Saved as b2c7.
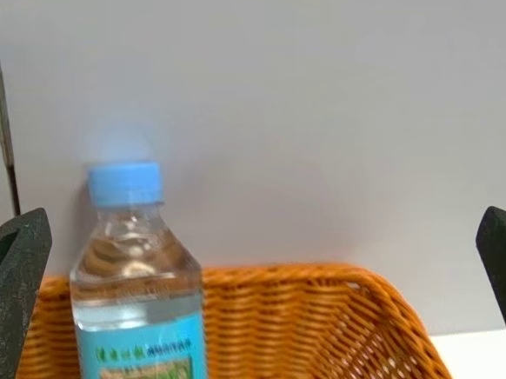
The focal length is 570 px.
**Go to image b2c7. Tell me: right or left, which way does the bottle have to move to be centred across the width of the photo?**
Right.

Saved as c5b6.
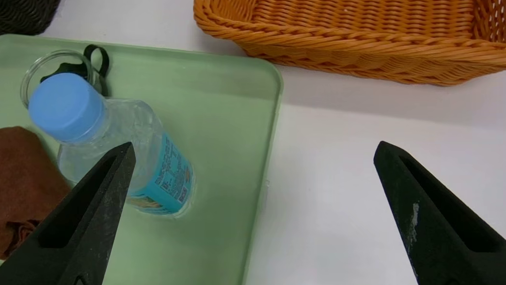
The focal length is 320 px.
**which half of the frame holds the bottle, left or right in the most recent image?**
Left.

